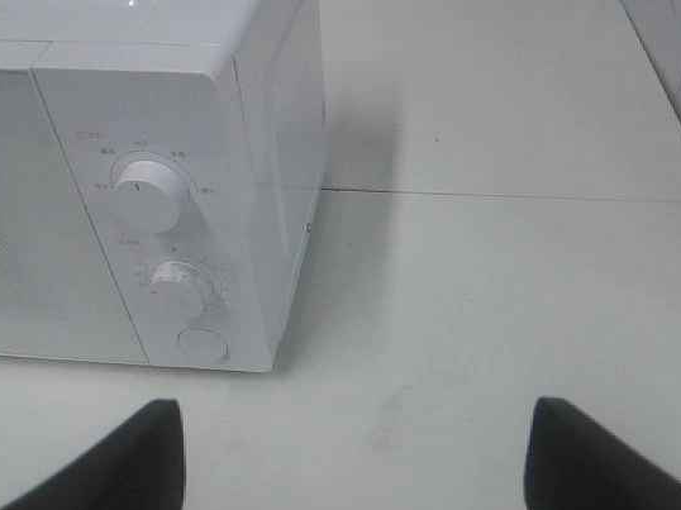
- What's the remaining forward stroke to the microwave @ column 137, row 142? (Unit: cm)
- The microwave @ column 137, row 142: 23.7 centimeters.
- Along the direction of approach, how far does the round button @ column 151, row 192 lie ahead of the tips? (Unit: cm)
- About 22.9 centimeters along the axis.
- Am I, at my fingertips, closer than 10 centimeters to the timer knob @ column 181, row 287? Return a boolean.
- False
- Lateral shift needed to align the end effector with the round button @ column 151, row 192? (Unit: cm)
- Approximately 10.1 centimeters left.
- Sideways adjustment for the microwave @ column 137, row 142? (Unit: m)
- Maybe 0.108 meters left.
